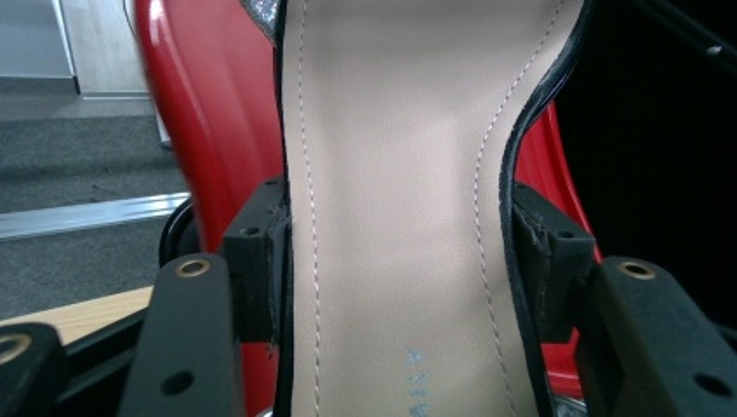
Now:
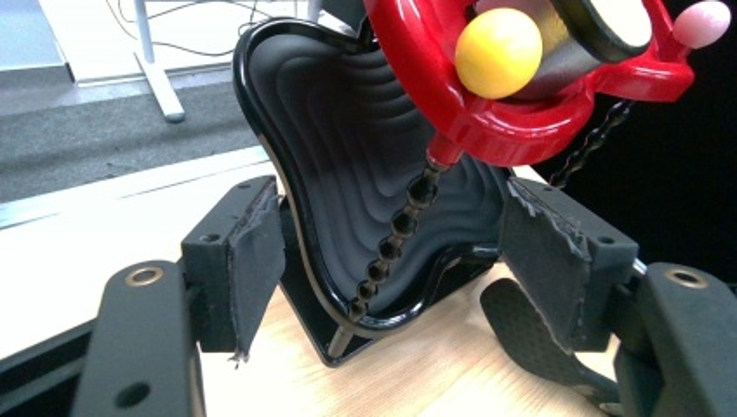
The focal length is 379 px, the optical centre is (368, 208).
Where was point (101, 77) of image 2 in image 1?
[107, 92]
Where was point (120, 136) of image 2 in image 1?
[113, 157]
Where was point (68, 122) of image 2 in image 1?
[64, 136]
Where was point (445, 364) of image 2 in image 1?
out of view
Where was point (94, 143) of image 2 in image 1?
[85, 161]
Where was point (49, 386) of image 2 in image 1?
on the gripper
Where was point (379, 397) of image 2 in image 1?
out of view
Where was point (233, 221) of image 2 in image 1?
on the gripper
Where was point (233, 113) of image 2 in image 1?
hidden
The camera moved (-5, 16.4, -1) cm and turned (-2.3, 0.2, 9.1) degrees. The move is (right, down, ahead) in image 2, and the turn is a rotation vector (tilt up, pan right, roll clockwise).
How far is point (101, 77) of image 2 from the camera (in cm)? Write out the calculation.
In image 1: (107, 92)
Lens distortion: small
Corrected for the turn = (107, 92) rotated by (2.3, -0.2, -9.1) degrees = (86, 119)
Shift in y = 119 - 77 = 42 px
Pixels from centre = 119 - 208 = -89 px
Depth = (focal length * move down - pixels from centre * move ahead) / shift = (379 * 16.4 - (-89) * (-1)) / 42 = (6215.6 - 89) / 42 = 6126.6 / 42 = 145.9 cm
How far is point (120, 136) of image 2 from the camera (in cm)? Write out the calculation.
In image 1: (113, 157)
Lens distortion: small
Corrected for the turn = (113, 157) rotated by (2.3, -0.2, -9.1) degrees = (104, 183)
Shift in y = 183 - 136 = 47 px
Pixels from centre = 183 - 208 = -25 px
Depth = (focal length * move down - pixels from centre * move ahead) / shift = (379 * 16.4 - (-25) * (-1)) / 47 = (6215.6 - 25) / 47 = 6190.6 / 47 = 131.7 cm
